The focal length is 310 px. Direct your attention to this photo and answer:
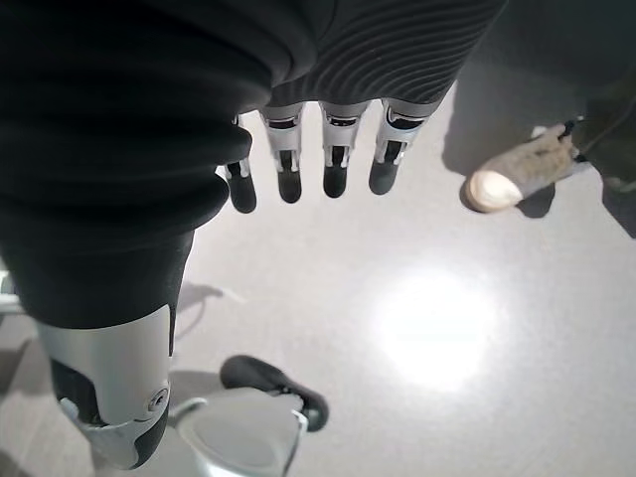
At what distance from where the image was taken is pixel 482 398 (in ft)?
1.802

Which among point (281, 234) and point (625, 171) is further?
point (281, 234)

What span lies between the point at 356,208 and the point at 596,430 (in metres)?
0.587

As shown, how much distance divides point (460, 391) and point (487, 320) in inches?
5.49

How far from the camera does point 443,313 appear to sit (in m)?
0.588

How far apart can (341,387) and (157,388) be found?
55.4cm

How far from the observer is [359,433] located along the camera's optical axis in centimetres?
54.4

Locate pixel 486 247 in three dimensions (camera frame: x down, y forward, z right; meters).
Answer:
(0.016, 0.617, 0.349)

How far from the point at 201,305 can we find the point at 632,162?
2.403 ft

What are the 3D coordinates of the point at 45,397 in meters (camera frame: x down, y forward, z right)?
(0.297, 0.574, -0.508)

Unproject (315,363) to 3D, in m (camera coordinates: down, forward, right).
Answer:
(0.232, 0.576, 0.004)

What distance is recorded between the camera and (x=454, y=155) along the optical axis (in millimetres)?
670

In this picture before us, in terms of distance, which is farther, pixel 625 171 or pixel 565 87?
pixel 565 87

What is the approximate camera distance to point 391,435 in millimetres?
541

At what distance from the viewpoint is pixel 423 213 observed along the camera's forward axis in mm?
640

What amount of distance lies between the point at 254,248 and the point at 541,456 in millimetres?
637

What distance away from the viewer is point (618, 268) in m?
0.600

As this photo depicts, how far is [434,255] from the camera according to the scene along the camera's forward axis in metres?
0.617

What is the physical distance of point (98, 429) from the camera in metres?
0.065

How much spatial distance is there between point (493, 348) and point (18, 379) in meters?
0.897
